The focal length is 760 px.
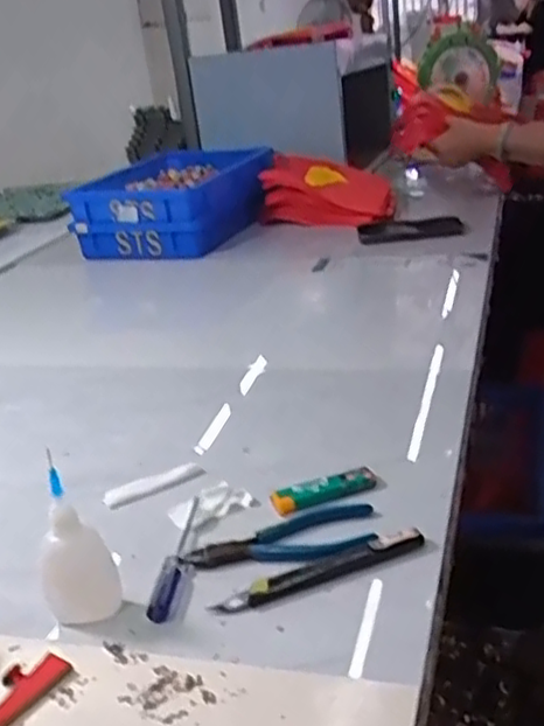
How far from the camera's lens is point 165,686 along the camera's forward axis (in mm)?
412

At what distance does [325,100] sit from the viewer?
137.3cm

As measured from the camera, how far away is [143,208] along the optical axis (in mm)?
1212

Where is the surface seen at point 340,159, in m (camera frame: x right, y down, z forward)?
(0.129, -0.381, 1.434)

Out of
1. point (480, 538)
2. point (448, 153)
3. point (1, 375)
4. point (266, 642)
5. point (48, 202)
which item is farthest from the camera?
point (48, 202)

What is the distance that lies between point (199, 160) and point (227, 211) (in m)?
0.209

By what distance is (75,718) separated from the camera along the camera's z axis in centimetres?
40.0

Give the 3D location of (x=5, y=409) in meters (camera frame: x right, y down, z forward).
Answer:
(-0.269, 0.047, 0.780)

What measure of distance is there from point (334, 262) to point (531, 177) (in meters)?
0.551

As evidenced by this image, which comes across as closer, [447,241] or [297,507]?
[297,507]

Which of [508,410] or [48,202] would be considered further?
[48,202]

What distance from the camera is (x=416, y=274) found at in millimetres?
1060

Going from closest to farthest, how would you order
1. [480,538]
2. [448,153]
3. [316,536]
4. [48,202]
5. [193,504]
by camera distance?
1. [316,536]
2. [193,504]
3. [480,538]
4. [448,153]
5. [48,202]

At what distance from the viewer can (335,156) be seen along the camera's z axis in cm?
144.7

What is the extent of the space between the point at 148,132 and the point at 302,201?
36.34 inches

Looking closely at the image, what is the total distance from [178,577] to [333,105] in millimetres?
1084

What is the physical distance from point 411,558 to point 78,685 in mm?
214

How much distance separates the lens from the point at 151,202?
3.961ft

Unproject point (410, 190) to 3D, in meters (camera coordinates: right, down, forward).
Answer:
(0.372, -0.462, 2.042)

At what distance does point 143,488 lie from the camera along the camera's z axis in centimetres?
59.9

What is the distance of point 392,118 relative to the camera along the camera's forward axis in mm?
1977

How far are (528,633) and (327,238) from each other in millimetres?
650

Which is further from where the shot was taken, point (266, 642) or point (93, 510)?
point (93, 510)
